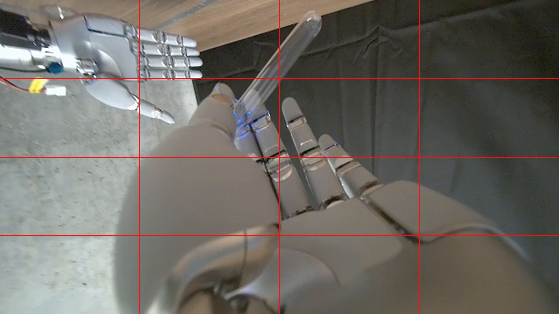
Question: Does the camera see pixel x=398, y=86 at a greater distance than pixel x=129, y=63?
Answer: Yes.

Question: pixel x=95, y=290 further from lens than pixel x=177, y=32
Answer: Yes.

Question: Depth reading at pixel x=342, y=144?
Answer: 62.4cm.

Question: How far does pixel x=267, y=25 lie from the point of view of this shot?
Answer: 58.6cm.

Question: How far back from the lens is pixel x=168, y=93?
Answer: 87.9cm.

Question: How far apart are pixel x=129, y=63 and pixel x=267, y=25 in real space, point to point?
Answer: 41.0cm.

